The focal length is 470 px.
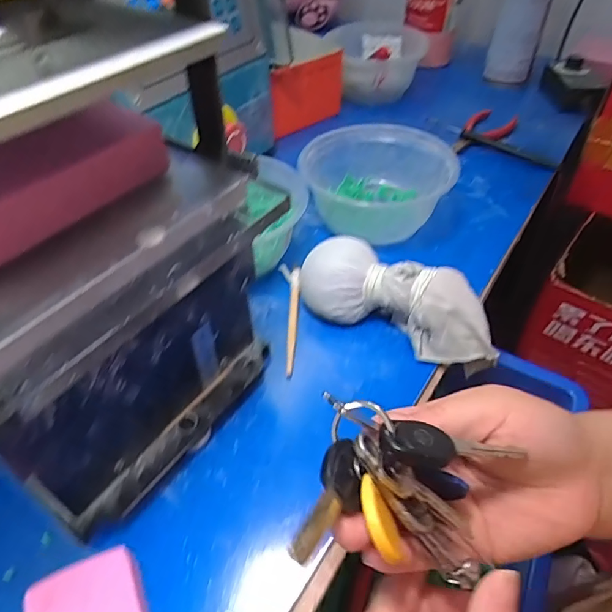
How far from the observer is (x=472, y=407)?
22.1 cm

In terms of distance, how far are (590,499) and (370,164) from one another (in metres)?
0.339

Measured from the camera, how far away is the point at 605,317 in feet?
1.645

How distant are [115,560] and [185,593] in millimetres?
40

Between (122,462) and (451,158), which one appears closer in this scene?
(122,462)

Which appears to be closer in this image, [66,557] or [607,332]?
[66,557]

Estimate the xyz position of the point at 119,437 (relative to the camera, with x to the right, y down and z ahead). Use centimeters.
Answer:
(-9.9, 7.0, 25.1)

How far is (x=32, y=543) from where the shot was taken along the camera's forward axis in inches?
9.98

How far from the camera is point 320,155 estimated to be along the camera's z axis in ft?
1.483

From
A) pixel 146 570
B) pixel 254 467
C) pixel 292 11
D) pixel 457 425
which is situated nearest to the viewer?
pixel 457 425

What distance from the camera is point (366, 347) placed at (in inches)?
13.51

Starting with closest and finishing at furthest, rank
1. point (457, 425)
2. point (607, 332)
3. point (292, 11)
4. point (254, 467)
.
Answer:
point (457, 425)
point (254, 467)
point (607, 332)
point (292, 11)

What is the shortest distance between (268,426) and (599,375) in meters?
0.445

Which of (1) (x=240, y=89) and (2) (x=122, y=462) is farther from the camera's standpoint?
(1) (x=240, y=89)

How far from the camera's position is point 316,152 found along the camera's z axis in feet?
1.469

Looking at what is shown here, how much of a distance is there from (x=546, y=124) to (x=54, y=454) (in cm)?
61.1

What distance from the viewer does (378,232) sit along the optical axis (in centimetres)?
43.3

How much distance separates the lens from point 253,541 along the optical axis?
253 millimetres

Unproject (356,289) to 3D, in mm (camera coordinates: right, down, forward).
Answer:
(36, -12, 337)

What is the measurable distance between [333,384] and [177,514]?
12.6 centimetres

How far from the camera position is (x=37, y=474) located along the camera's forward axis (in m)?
0.212

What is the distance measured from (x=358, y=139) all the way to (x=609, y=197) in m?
0.337

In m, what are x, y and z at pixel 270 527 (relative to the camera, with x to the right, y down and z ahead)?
(-0.019, 0.121, 0.258)
